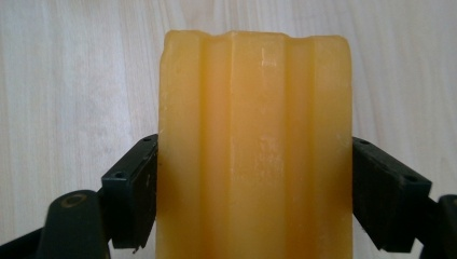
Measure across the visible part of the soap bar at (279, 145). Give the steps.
True size ≈ 6.2 cm
Endpoints: (158, 145), (350, 145)
Size in the image = 350 - 158 = 192 px
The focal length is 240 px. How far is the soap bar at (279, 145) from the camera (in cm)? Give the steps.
Depth = focal length × true size / size in the image = 240 × 6.2 / 192 = 7.8 cm
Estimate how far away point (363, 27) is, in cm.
18.5
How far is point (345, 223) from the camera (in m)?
0.07
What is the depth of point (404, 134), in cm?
18.1
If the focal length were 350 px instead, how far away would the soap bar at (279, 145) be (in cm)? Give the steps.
Depth = focal length × true size / size in the image = 350 × 6.2 / 192 = 11.3 cm
